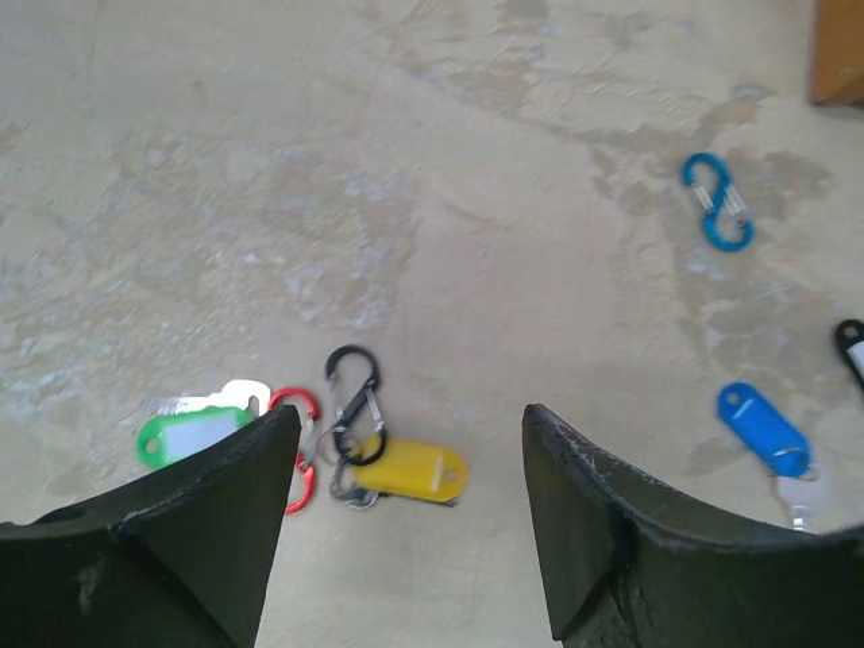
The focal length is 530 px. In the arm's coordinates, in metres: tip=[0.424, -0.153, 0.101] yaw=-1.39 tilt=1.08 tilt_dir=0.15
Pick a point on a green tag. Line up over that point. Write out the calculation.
Green tag: at (169, 438)
Where the gripper would land: (405, 432)
Gap right in the image ≈ -0.097 m
Gap up in the image ≈ -0.004 m
Image right, in the arm's axes = (cos(yaw), sin(yaw)) = (cos(-1.39), sin(-1.39)) = (0.180, -0.984)
Image up, in the arm's axes = (-sin(yaw), cos(yaw)) = (0.984, 0.180)
Move = gap right × image right + gap up × image up = -0.097 × (0.180, -0.984) + (-0.004) × (0.984, 0.180) = (-0.021, 0.095) m
Goal = tip + move = (0.424, -0.153) + (-0.021, 0.095) = (0.403, -0.058) m
Length of the move = √((-0.021)² + 0.095²) = 0.097 m
Lined up before moving (within 0.02 m)? 0.097 ≥ 0.02, so no
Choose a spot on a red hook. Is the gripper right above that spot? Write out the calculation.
Red hook: at (289, 392)
Where the gripper would land: (405, 432)
Gap right in the image ≈ -0.049 m
Gap up in the image ≈ 0.016 m
Image right, in the arm's axes = (cos(yaw), sin(yaw)) = (cos(-1.39), sin(-1.39)) = (0.180, -0.984)
Image up, in the arm's axes = (-sin(yaw), cos(yaw)) = (0.984, 0.180)
Move = gap right × image right + gap up × image up = -0.049 × (0.180, -0.984) + 0.016 × (0.984, 0.180) = (0.007, 0.051) m
Goal = tip + move = (0.424, -0.153) + (0.007, 0.051) = (0.431, -0.102) m
Length of the move = √(0.007² + 0.051²) = 0.051 m
Lined up (within 0.02 m)? 0.051 ≥ 0.02, so no
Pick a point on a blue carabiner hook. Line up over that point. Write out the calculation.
Blue carabiner hook: at (726, 196)
Where the gripper would land: (405, 432)
Gap right in the image ≈ 0.157 m
Gap up in the image ≈ 0.115 m
Image right, in the arm's axes = (cos(yaw), sin(yaw)) = (cos(-1.39), sin(-1.39)) = (0.180, -0.984)
Image up, in the arm's axes = (-sin(yaw), cos(yaw)) = (0.984, 0.180)
Move = gap right × image right + gap up × image up = 0.157 × (0.180, -0.984) + 0.115 × (0.984, 0.180) = (0.141, -0.134) m
Goal = tip + move = (0.424, -0.153) + (0.141, -0.134) = (0.565, -0.287) m
Length of the move = √(0.141² + (-0.134)²) = 0.195 m
Lined up before moving (within 0.02 m)? 0.195 ≥ 0.02, so no
